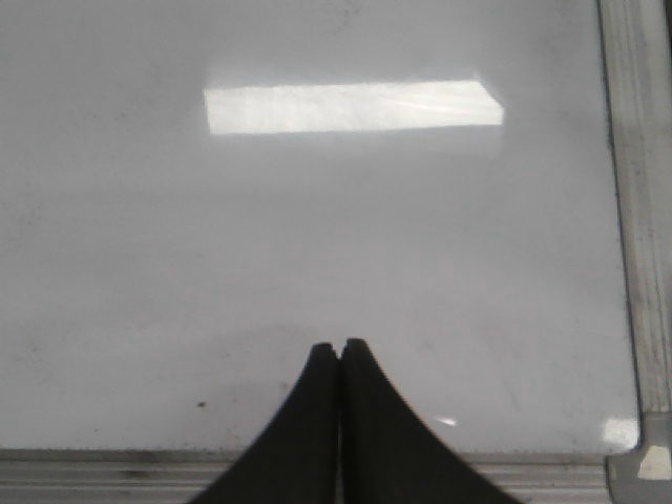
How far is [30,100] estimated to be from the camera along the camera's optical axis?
0.17 m

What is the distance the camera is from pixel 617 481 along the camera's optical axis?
143 millimetres

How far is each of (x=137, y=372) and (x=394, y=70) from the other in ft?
0.41

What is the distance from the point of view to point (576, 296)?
157mm

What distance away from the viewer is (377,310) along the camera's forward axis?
15.8 cm

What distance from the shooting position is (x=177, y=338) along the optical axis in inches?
6.11

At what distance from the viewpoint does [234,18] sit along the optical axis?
175 millimetres

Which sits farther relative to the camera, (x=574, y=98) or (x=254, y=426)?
(x=574, y=98)

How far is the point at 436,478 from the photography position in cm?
6.5

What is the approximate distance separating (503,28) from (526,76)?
0.02m

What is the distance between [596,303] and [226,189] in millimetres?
119

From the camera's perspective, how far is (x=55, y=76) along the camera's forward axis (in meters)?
0.17

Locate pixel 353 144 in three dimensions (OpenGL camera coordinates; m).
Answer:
(0.004, 0.032, -0.167)

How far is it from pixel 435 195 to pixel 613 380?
7.5 centimetres

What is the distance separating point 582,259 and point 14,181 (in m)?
0.18

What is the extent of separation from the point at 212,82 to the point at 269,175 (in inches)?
1.46

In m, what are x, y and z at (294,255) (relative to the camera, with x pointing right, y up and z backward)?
(-0.014, -0.005, -0.161)

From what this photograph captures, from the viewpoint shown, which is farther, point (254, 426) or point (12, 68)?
point (12, 68)

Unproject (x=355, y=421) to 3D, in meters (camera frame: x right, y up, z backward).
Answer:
(0.002, -0.029, -0.082)

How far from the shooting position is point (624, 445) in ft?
0.48
